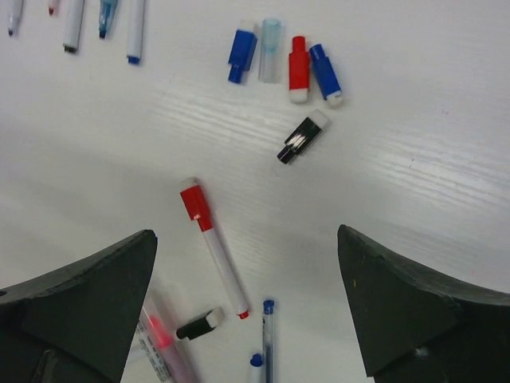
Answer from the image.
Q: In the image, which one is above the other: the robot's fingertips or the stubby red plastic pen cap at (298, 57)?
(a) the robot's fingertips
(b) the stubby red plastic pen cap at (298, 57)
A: b
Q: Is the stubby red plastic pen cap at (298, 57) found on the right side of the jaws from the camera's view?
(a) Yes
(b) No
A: a
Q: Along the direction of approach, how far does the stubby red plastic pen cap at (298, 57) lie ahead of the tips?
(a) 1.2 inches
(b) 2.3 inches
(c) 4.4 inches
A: c
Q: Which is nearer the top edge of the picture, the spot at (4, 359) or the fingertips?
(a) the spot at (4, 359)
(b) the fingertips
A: b
